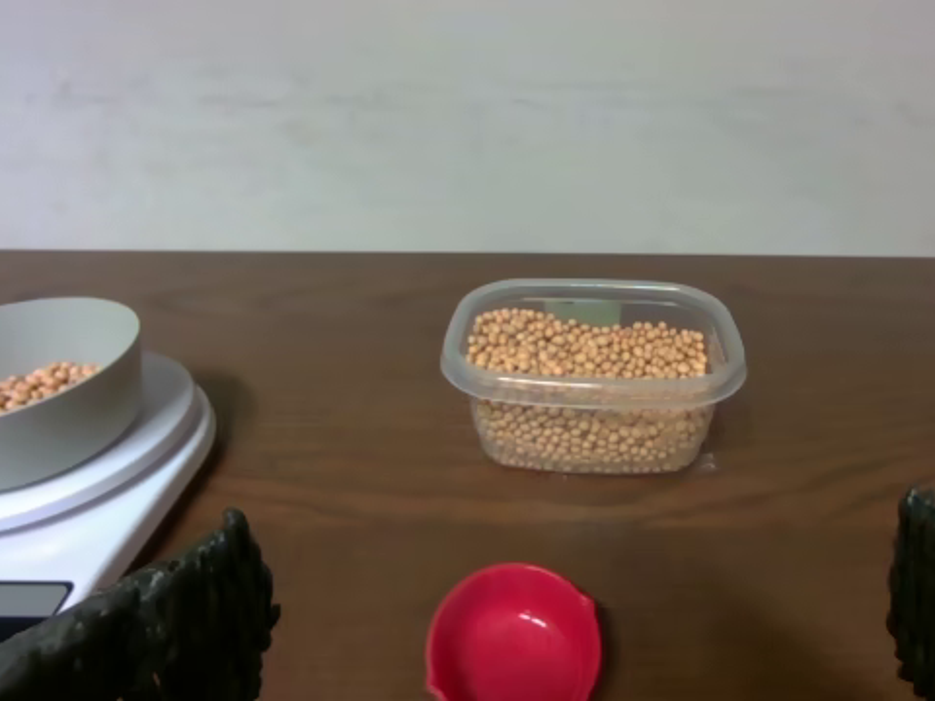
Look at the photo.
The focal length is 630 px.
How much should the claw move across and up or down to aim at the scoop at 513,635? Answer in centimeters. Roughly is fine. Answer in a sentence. For the TCP to aim directly at the scoop at 513,635, the required in-plane correction is 2 centimeters left and 14 centimeters down.
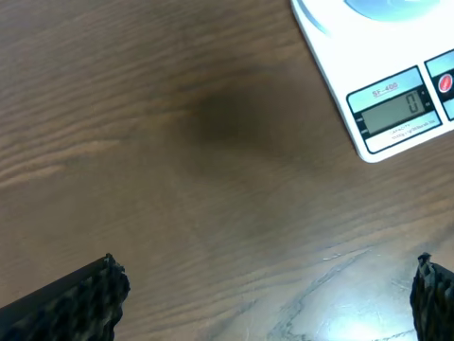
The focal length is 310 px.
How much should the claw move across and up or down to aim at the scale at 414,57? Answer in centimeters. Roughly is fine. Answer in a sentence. For the TCP to aim directly at the scale, the required in-plane correction is 12 centimeters right and 4 centimeters up.
